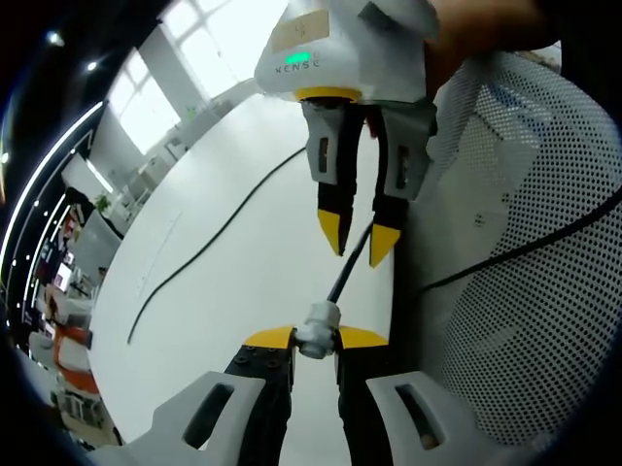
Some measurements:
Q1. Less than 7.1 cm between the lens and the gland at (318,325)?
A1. no

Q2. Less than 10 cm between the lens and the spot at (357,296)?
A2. no

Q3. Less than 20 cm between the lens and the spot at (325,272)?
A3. no

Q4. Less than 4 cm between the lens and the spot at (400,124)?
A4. no

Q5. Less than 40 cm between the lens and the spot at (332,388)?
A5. yes

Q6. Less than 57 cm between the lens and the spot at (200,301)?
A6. yes

